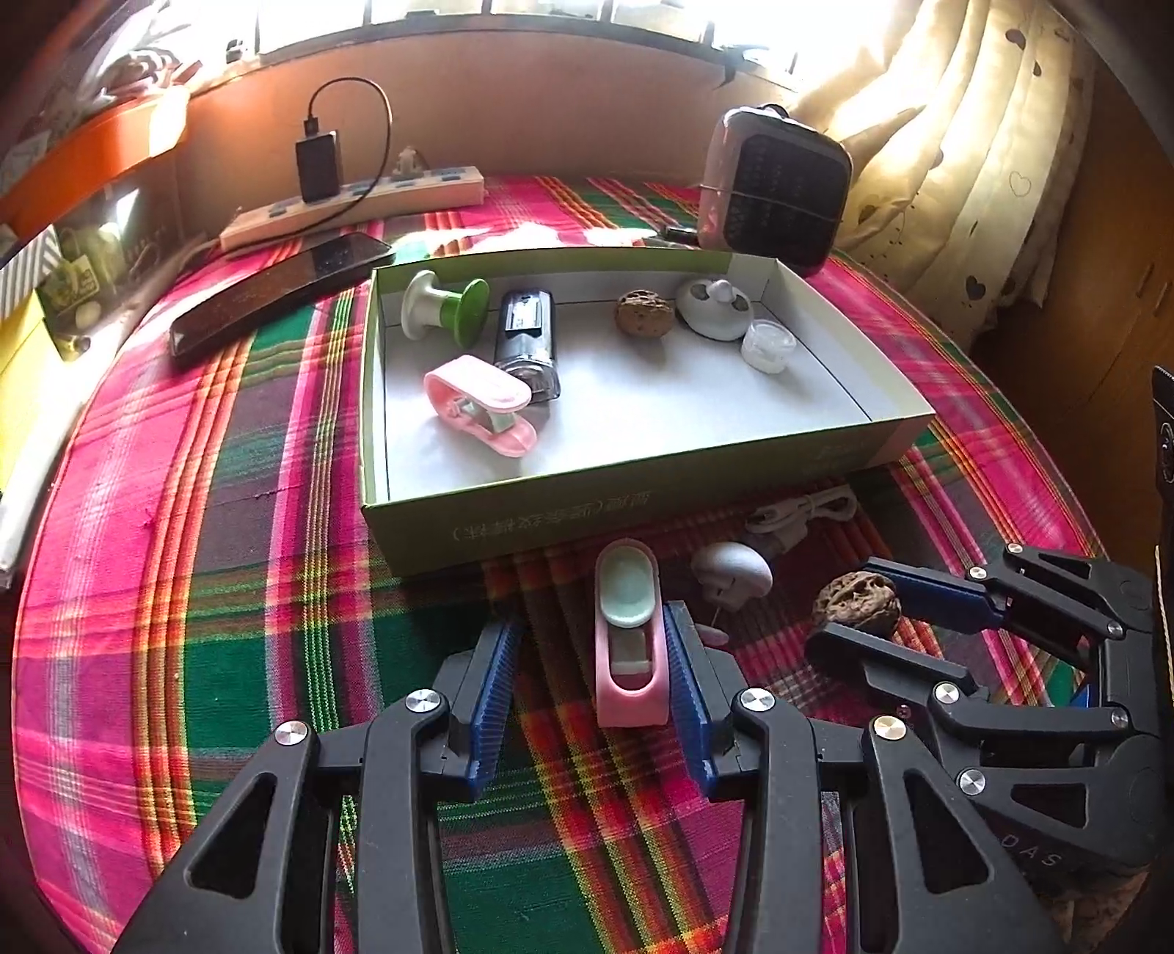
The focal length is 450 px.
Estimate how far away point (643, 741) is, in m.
0.111
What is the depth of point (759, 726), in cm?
6.9
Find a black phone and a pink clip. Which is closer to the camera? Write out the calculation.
Black phone: pixel (340, 263), depth ≈ 22.9 cm
Pink clip: pixel (470, 392), depth ≈ 14.5 cm
Depths: 14.5 < 22.9
Answer: pink clip
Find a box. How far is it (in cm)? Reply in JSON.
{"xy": [666, 425], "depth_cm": 18.2}
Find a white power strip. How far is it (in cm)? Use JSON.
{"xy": [454, 187], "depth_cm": 31.7}
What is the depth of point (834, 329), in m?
0.217
